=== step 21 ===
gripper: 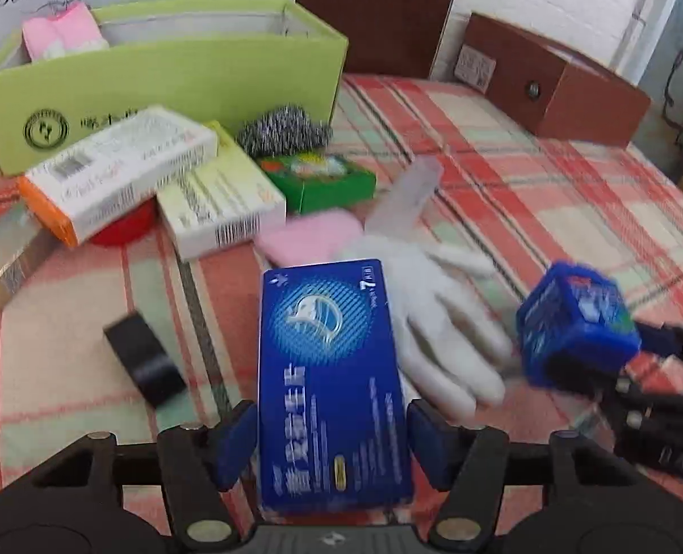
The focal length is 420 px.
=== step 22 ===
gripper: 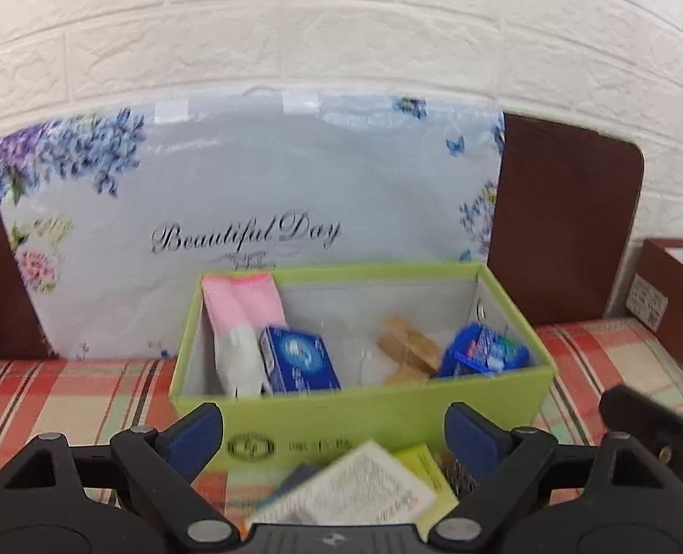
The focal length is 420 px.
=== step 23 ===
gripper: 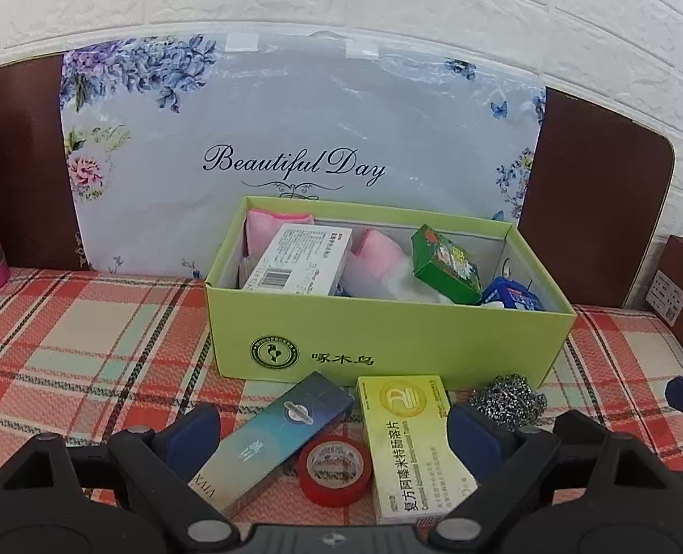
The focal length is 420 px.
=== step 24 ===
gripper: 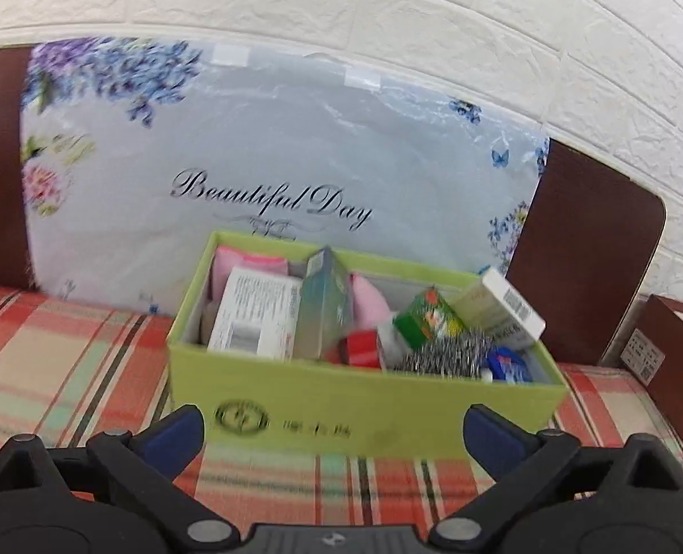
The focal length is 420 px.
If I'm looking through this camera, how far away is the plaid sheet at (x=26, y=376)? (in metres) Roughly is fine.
0.27 m
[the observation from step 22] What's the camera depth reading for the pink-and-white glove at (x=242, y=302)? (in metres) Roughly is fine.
0.37 m
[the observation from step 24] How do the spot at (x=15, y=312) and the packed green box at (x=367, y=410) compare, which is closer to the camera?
the packed green box at (x=367, y=410)
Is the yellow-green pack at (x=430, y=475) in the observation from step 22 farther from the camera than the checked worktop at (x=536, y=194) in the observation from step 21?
no
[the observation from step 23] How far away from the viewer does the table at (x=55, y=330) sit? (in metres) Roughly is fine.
0.34 m
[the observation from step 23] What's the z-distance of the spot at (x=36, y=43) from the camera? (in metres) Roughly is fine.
0.32 m
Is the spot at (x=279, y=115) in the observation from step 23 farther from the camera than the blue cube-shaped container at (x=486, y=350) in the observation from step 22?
yes
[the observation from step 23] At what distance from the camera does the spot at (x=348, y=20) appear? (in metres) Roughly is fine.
0.35 m
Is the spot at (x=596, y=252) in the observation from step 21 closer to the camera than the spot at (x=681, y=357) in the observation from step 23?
yes
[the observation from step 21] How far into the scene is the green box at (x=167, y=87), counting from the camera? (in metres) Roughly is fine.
0.26 m
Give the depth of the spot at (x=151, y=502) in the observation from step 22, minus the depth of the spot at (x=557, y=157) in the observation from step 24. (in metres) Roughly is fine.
-0.30 m
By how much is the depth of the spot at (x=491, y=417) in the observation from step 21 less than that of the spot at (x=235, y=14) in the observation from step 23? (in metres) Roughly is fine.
0.13 m
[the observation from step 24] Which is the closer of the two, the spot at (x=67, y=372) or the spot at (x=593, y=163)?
the spot at (x=67, y=372)
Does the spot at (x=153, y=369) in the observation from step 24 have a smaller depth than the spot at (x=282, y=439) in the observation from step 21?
no
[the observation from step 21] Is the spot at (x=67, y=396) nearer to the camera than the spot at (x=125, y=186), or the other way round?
the spot at (x=67, y=396)
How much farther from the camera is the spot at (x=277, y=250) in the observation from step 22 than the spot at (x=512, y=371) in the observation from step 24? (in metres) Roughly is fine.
0.09 m
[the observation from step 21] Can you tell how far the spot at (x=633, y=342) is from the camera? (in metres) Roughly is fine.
0.18 m
